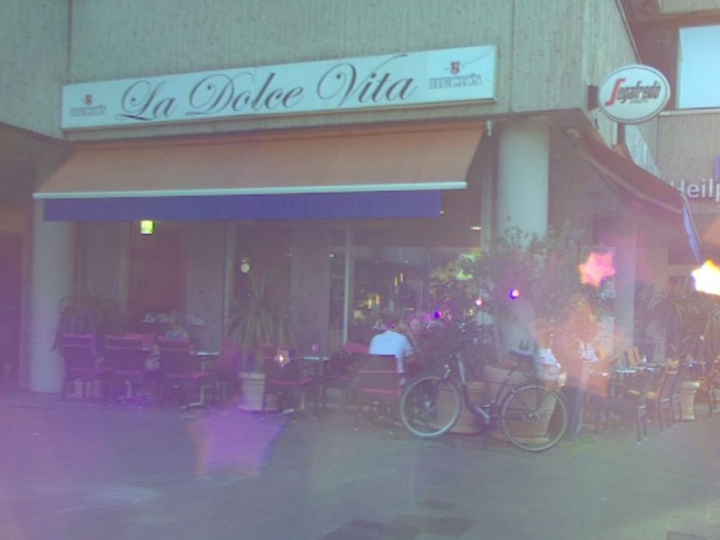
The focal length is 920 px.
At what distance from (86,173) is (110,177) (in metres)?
0.43

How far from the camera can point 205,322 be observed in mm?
13414

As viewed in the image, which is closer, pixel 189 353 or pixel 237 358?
pixel 189 353

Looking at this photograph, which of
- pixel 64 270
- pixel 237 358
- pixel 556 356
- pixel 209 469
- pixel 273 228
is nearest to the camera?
pixel 209 469

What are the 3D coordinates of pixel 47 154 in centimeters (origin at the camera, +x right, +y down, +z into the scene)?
(-453, -160, 1339)

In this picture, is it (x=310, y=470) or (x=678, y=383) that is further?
(x=678, y=383)

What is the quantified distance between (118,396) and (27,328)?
292cm

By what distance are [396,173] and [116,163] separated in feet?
13.7

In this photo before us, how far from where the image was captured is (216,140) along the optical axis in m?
12.0

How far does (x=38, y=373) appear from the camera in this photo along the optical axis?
13.3 meters

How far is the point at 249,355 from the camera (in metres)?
12.5

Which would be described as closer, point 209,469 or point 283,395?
point 209,469

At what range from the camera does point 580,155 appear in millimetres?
13385

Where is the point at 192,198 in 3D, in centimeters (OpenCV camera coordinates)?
(-203, -84, 1121)

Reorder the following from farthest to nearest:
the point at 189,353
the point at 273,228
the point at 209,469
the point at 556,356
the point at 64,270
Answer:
the point at 273,228 → the point at 64,270 → the point at 189,353 → the point at 556,356 → the point at 209,469

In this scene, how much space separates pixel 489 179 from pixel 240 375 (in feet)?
13.3

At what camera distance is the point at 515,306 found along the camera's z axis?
35.0 ft

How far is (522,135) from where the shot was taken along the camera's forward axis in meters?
10.8

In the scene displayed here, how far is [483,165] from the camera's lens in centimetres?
1169

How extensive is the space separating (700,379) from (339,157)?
244 inches

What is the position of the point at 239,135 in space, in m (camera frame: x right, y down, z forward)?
(-1.55, -1.66, 11.93)

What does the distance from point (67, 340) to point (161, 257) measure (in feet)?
24.5

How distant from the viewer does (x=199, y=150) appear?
472 inches
